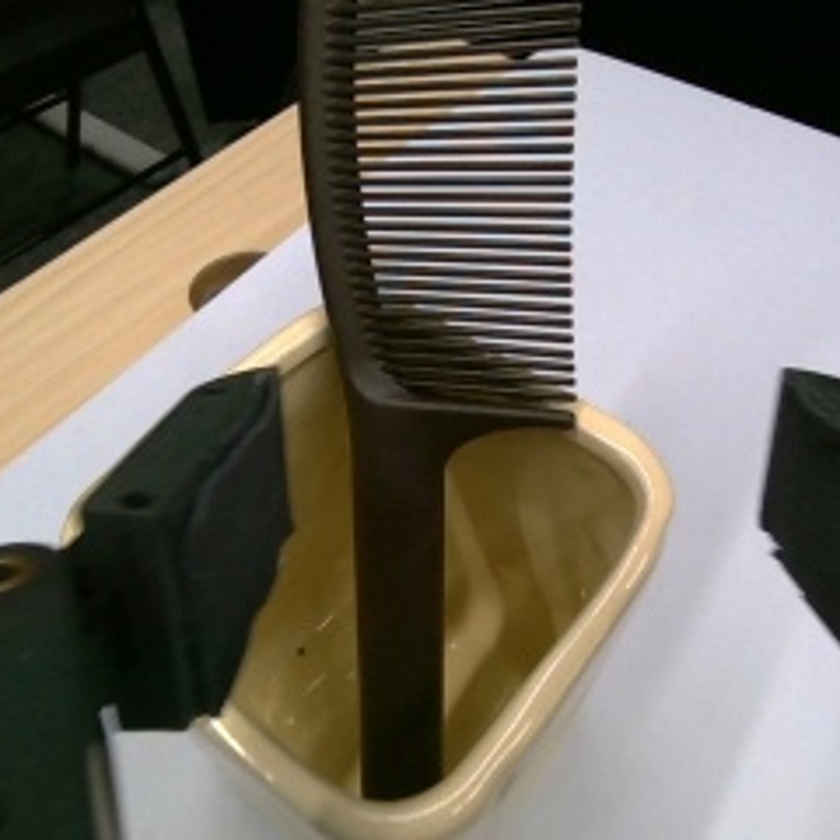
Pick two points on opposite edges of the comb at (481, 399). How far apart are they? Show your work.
Real size ~ 4.1 cm
Endpoints: (348, 399), (572, 399)
Apparent size = 572 - 348 = 224 px
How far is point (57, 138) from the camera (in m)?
1.41
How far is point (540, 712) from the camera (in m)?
0.11
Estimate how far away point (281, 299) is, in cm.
30.8
